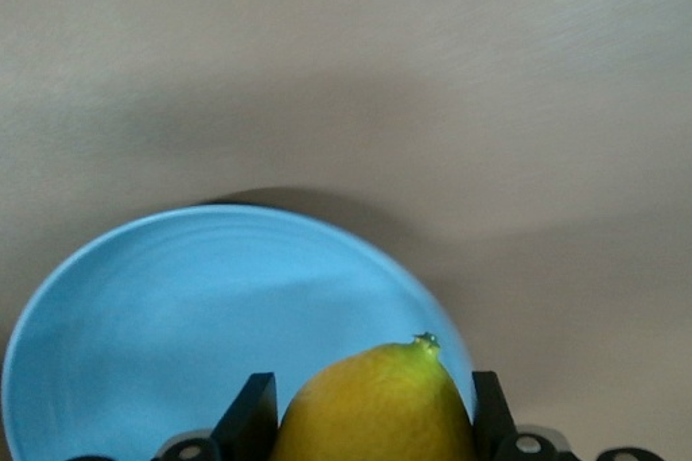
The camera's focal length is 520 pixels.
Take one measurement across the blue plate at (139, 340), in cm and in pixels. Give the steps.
Physical size ~ 17.4 cm
Edge pixels: (5, 366), (427, 292)
Size in pixels = sqrt((427 - 5)**2 + (366 - 292)**2) = 428 px
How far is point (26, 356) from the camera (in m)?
0.214
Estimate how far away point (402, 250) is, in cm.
23.4
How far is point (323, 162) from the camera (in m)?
0.224
